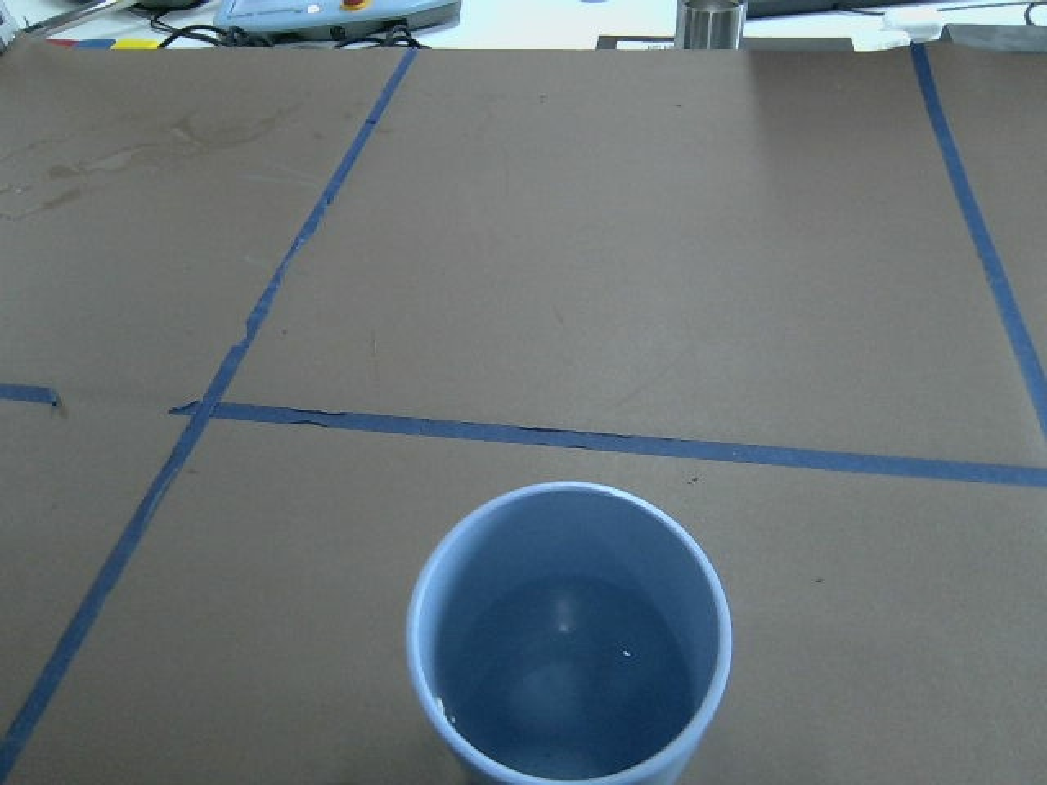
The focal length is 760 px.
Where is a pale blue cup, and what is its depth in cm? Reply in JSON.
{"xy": [568, 620], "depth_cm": 25.1}
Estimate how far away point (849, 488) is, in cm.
32.5
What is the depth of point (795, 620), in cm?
28.7
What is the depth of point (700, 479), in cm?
33.3
